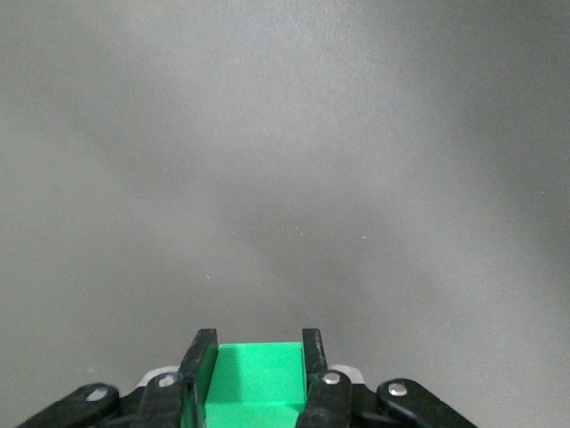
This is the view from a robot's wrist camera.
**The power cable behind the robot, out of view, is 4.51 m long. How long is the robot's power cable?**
The power cable is 4.51 m long.

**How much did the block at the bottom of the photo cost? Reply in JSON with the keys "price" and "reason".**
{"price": null, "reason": "The photo doesn't show what the block cost."}

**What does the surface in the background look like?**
It is a plain, smooth grey surface with soft patches of light and shadow and a few tiny pale specks.

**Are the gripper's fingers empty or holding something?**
The fingers have a block between them.

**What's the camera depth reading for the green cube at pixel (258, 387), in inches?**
Approximately 5.2 in

